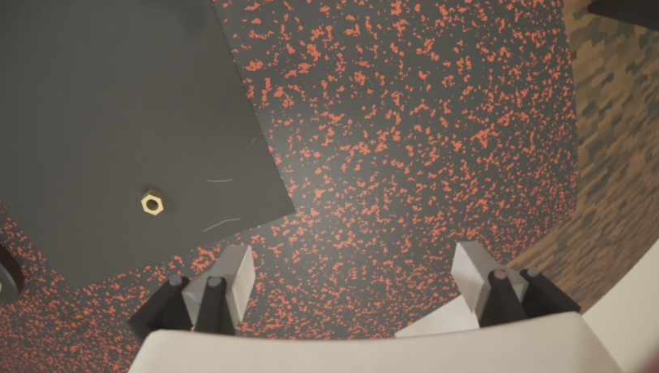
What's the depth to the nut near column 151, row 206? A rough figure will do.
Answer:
22 centimeters
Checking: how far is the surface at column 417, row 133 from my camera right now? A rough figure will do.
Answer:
25 centimeters
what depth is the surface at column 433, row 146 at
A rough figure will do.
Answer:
26 centimeters
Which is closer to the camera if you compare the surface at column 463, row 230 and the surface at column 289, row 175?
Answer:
the surface at column 289, row 175
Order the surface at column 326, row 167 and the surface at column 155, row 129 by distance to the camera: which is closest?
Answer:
the surface at column 155, row 129
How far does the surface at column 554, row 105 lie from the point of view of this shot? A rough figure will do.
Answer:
26 centimeters
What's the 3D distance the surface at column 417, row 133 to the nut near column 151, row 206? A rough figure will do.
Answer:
22 centimeters
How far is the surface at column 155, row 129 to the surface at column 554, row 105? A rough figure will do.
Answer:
36 centimeters
